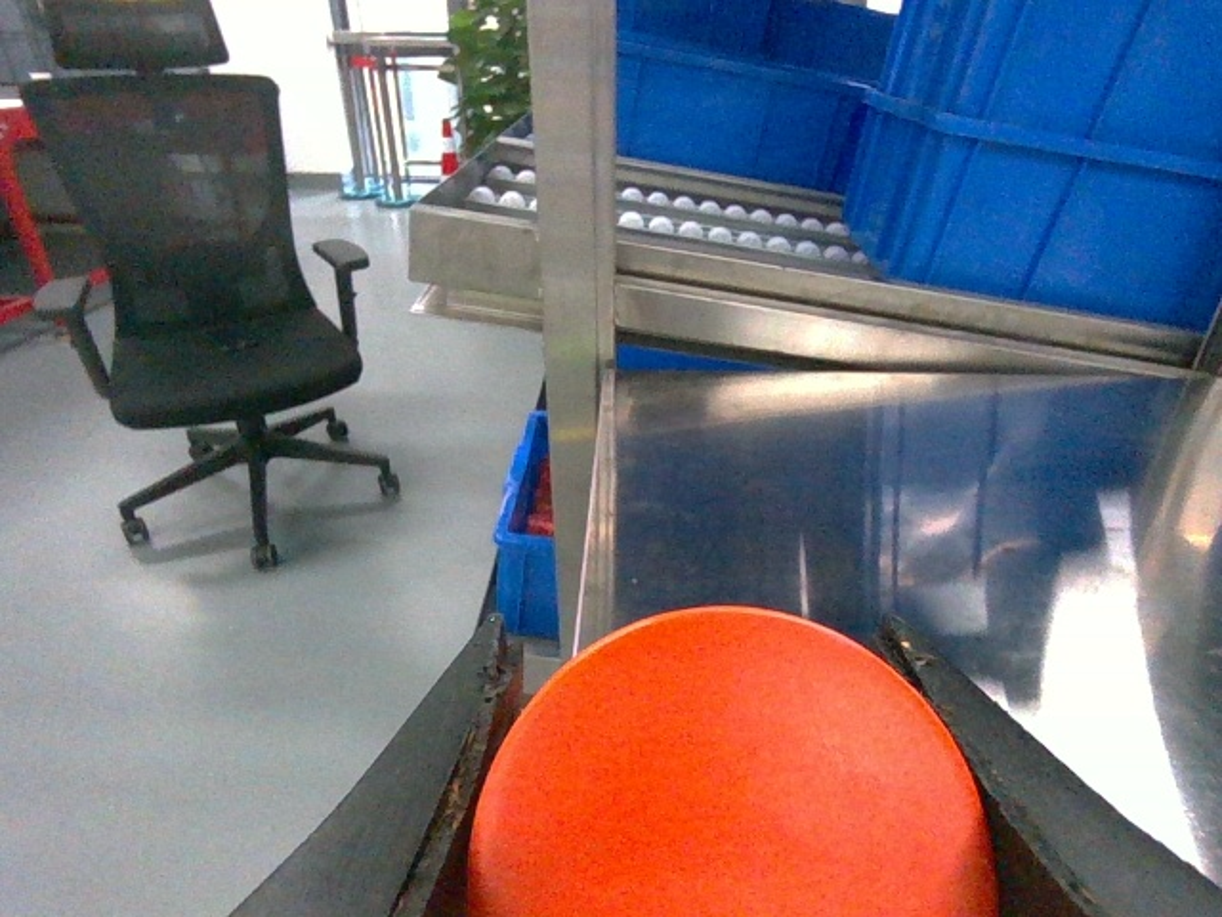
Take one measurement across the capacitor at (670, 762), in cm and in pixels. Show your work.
Physical size: about 4.4 cm
Opposite edges: (495, 762), (965, 762)
Apparent size = 965 - 495 = 470 px
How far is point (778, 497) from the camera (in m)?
0.538
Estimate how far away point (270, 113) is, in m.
1.729
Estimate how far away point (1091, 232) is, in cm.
74.2
